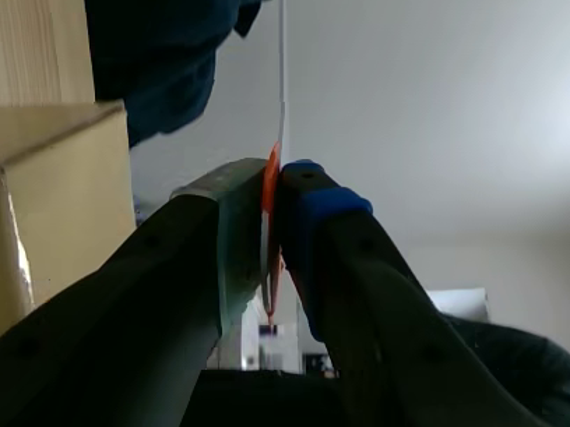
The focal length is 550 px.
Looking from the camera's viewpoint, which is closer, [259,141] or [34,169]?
[34,169]

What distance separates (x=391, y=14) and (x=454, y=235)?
1382mm

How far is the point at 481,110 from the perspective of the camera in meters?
1.53

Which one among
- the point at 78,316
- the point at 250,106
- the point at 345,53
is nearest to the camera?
the point at 78,316

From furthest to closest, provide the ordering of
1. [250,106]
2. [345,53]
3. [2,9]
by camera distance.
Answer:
[250,106] → [345,53] → [2,9]

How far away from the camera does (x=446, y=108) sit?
1.53 meters

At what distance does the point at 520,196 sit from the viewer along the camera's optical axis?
2013 mm

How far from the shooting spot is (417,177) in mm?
1905

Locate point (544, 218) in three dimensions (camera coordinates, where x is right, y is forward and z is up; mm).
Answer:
(1074, 2194, -22)

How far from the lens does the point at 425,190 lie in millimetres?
1995

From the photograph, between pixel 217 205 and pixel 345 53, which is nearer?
pixel 217 205

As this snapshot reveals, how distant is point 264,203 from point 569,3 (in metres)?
1.31

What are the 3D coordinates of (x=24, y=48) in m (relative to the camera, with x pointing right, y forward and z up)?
(-0.167, 0.354, 0.107)

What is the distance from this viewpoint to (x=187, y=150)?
1740 millimetres

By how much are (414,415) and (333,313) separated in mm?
38

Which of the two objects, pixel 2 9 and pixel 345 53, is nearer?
pixel 2 9

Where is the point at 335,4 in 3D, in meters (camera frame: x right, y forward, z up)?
(0.114, 1.190, 0.470)

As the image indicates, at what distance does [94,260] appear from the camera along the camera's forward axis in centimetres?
18.7

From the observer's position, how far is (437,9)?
118.7cm

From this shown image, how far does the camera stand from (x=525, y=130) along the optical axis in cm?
161.2

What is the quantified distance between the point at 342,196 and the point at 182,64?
0.49 meters

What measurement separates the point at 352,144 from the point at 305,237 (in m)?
1.64

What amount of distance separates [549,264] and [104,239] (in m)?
2.56
